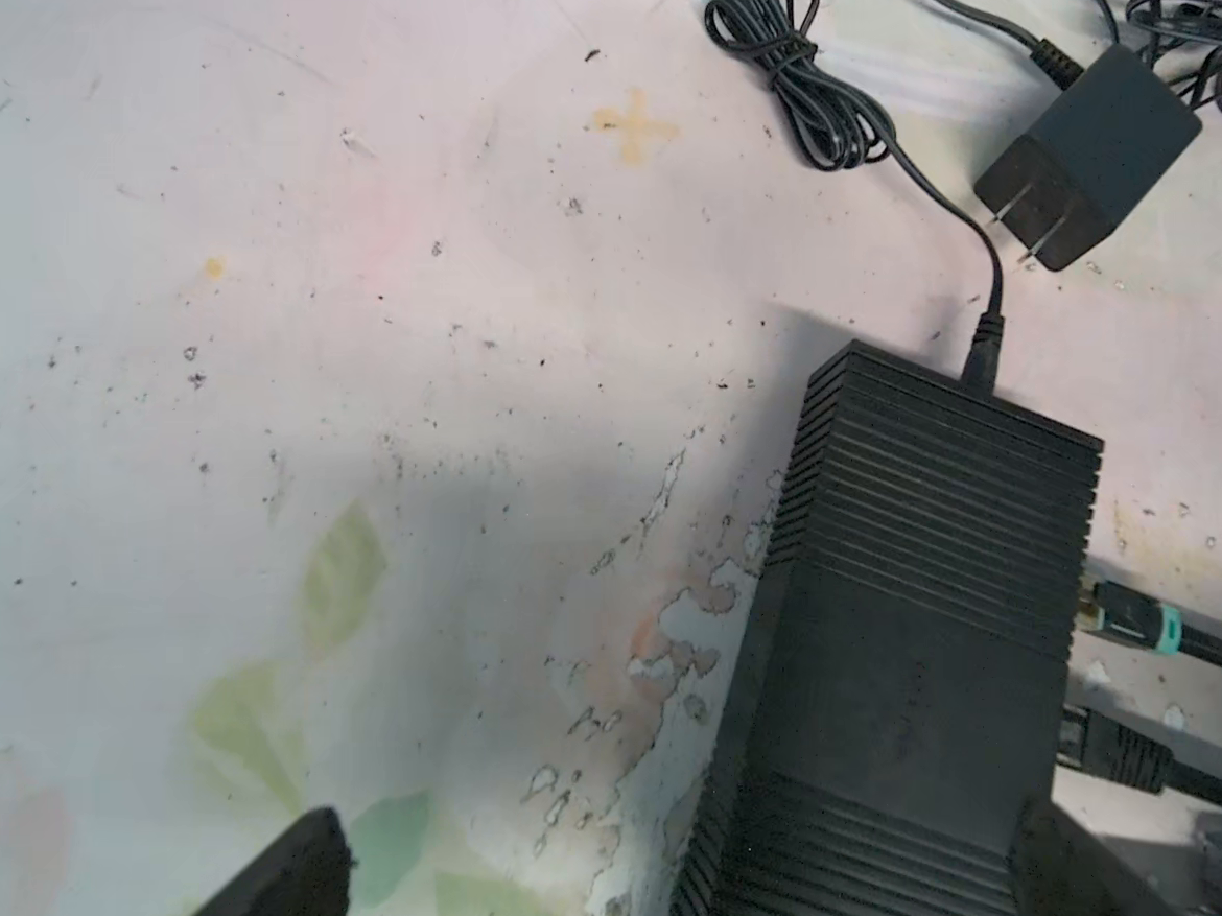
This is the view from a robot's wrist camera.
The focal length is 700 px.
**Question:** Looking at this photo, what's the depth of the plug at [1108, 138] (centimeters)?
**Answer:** 19.2

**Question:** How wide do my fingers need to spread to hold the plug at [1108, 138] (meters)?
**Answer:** 0.034

